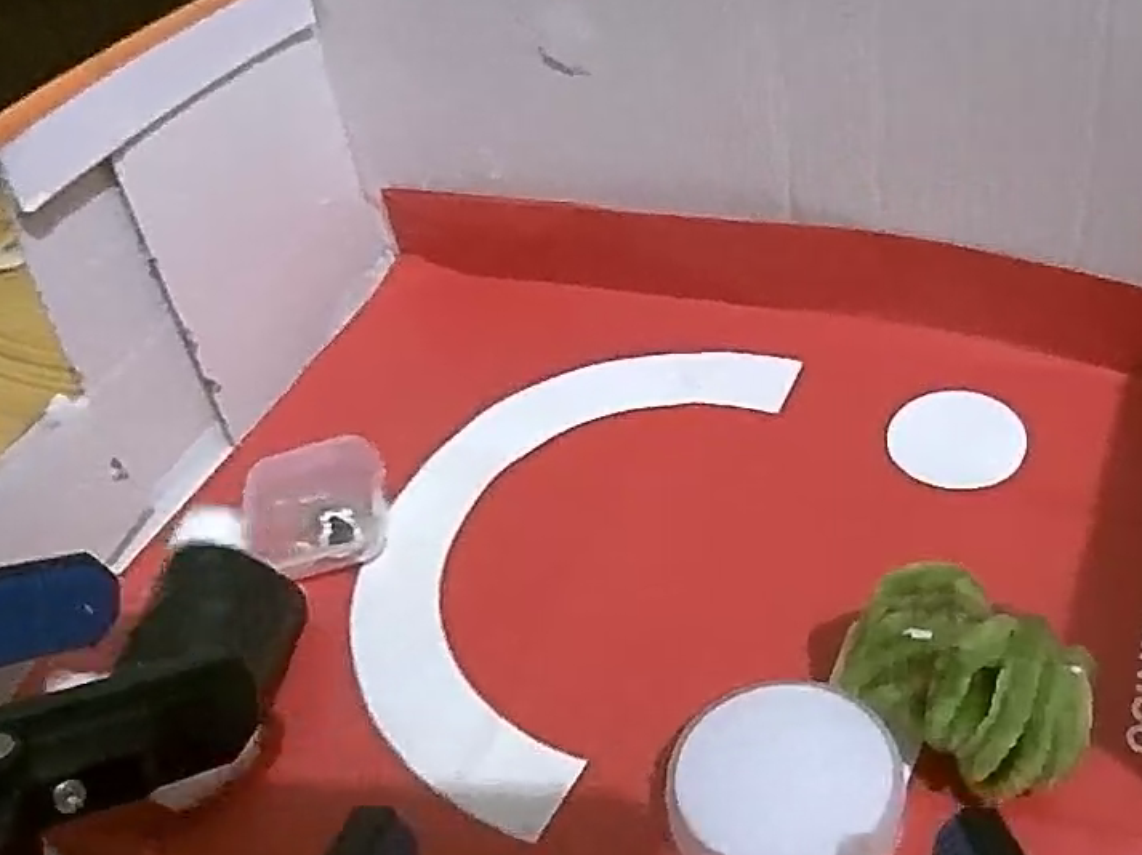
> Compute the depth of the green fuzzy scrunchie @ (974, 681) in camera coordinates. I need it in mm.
150 millimetres or so.
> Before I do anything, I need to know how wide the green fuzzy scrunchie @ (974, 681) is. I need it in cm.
It's about 2.6 centimetres across.
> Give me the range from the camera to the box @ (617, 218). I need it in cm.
That's 25.3 centimetres.
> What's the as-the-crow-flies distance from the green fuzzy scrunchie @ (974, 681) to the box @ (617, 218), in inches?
Close to 6.5 inches.
